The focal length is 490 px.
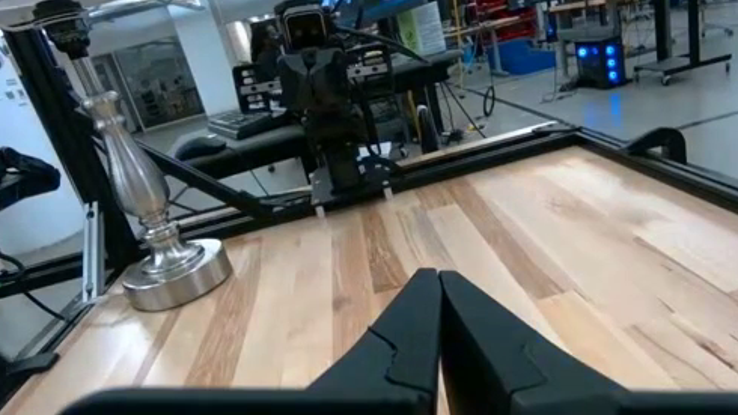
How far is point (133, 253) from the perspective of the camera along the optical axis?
2.476 ft

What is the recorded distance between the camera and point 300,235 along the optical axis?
703 mm

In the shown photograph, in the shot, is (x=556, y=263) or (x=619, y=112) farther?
(x=619, y=112)

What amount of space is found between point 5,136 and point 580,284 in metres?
4.06

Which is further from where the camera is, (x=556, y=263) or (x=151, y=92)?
(x=151, y=92)

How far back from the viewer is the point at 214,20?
15.730 ft

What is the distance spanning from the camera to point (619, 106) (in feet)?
13.02

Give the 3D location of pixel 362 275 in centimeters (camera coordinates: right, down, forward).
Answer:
(-0.6, 7.5, 53.4)

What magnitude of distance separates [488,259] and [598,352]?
17.5 cm

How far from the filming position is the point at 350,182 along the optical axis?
0.77m

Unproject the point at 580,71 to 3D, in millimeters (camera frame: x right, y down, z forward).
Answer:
(2161, -1389, 4843)

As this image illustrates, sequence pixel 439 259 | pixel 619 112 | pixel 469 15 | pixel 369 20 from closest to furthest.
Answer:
1. pixel 439 259
2. pixel 369 20
3. pixel 619 112
4. pixel 469 15

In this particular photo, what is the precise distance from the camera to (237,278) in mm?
616

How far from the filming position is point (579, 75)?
486.1 centimetres

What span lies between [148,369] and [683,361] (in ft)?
1.46

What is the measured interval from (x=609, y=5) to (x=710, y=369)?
17.062ft

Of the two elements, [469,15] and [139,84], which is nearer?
[139,84]

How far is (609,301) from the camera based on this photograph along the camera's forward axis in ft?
1.26

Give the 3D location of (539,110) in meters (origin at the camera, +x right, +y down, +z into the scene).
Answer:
(1.564, -0.886, 4.363)

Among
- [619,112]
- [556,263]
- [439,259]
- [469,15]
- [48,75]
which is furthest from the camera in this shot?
[469,15]

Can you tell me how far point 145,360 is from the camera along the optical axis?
48.3 cm

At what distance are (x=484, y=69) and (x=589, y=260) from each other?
562.0 cm

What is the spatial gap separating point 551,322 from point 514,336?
1.107ft
